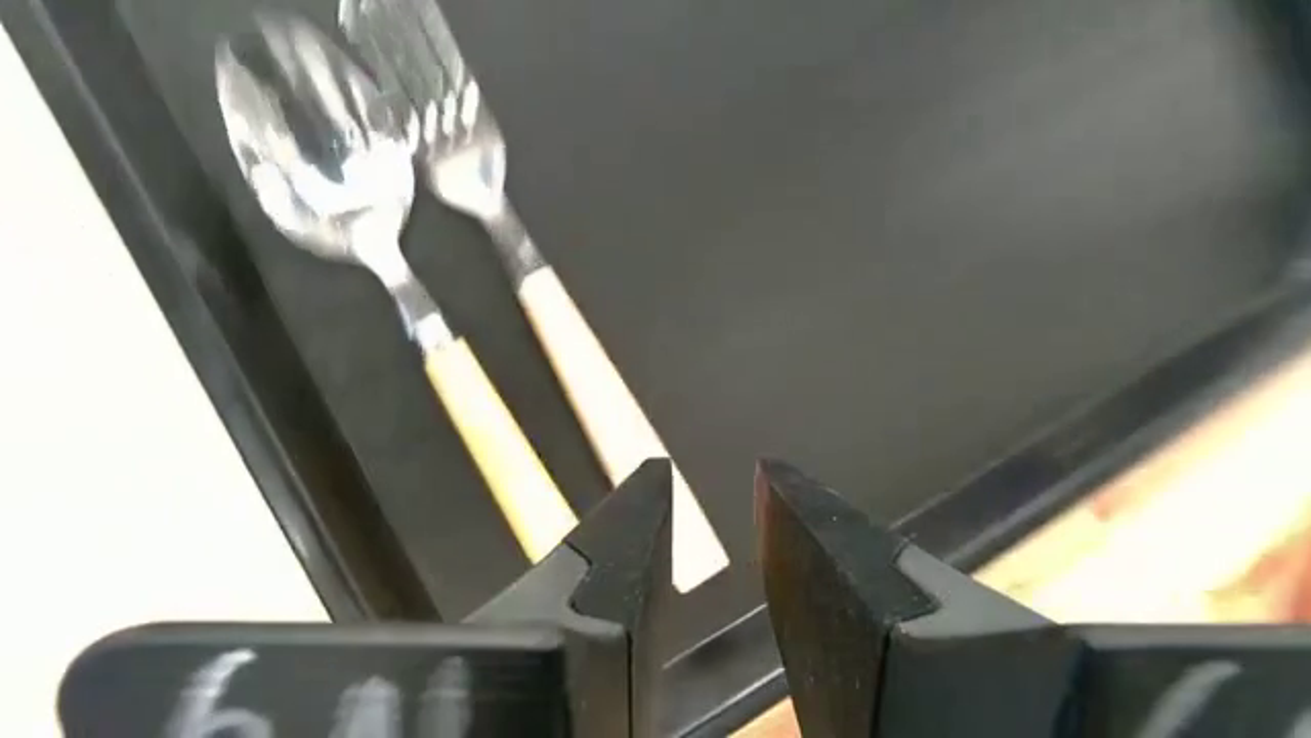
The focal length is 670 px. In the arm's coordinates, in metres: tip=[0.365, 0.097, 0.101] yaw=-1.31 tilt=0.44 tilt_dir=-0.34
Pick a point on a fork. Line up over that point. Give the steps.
Fork: pixel (595, 400)
Spot straight below the gripper: (609, 440)
Offset right in the picture ≈ -0.005 m
Offset up in the picture ≈ 0.013 m
Picture right, in the arm's axes = (cos(yaw), sin(yaw)) = (cos(-1.31), sin(-1.31)) = (0.258, -0.966)
Picture up, in the arm's axes = (-sin(yaw), cos(yaw)) = (0.966, 0.258)
Move = offset right * picture right + offset up * picture up = -0.005 * (0.258, -0.966) + 0.013 * (0.966, 0.258) = (0.011, 0.008) m
Target = tip + move = (0.365, 0.097) + (0.011, 0.008) = (0.376, 0.105) m
Distance to move = sqrt(0.011^2 + 0.008^2) = 0.014 m
Lined up already (within 0.02 m)? 0.014 < 0.02, so yes
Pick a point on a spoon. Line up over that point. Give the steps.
Spoon: pixel (461, 400)
Spot straight below the gripper: (609, 440)
Offset right in the picture ≈ -0.045 m
Offset up in the picture ≈ 0.013 m
Picture right, in the arm's axes = (cos(yaw), sin(yaw)) = (cos(-1.31), sin(-1.31)) = (0.258, -0.966)
Picture up, in the arm's axes = (-sin(yaw), cos(yaw)) = (0.966, 0.258)
Move = offset right * picture right + offset up * picture up = -0.045 * (0.258, -0.966) + 0.013 * (0.966, 0.258) = (0.001, 0.047) m
Target = tip + move = (0.365, 0.097) + (0.001, 0.047) = (0.366, 0.144) m
Distance to move = sqrt(0.001^2 + 0.047^2) = 0.047 m
Lined up already (within 0.02 m)? 0.047 >= 0.02, so no
